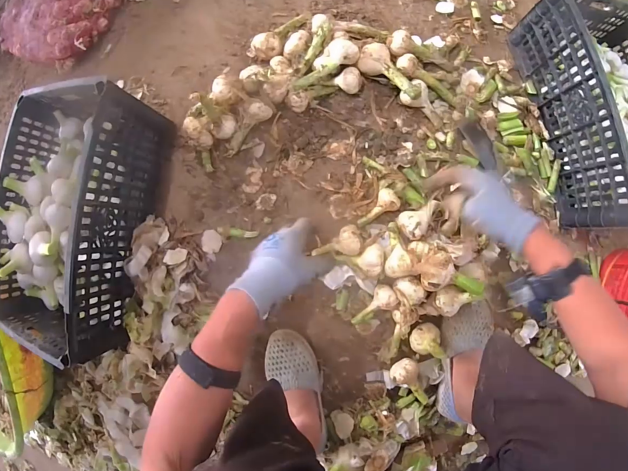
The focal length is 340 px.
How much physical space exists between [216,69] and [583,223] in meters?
0.771

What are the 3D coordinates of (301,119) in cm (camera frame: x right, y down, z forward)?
(-2.7, -20.8, 57.7)

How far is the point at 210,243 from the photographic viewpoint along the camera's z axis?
1.902 ft

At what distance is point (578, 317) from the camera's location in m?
0.283

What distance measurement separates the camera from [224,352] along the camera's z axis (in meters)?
0.317

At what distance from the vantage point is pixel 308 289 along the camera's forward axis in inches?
22.50

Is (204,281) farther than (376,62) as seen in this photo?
Yes

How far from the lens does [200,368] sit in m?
0.300

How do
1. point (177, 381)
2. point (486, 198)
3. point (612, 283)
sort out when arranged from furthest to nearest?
point (612, 283), point (486, 198), point (177, 381)

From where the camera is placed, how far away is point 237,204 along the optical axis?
58.7 centimetres

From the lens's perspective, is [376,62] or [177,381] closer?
[177,381]

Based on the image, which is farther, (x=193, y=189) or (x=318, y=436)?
(x=193, y=189)

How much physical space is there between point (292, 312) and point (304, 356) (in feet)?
0.277

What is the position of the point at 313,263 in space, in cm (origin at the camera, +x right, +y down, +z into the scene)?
(0.0, 3.3, 38.9)

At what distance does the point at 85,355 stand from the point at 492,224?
2.044 ft

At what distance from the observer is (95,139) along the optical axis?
39.9 centimetres

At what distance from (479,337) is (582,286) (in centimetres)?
26.1

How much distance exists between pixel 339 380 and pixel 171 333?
1.047ft

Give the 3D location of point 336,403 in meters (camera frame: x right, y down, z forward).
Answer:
(0.034, 0.310, 0.562)

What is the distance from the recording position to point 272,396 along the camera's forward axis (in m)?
0.374

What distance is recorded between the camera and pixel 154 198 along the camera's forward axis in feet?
2.010

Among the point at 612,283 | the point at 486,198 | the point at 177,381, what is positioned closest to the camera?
the point at 177,381

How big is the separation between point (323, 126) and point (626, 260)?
0.664 meters
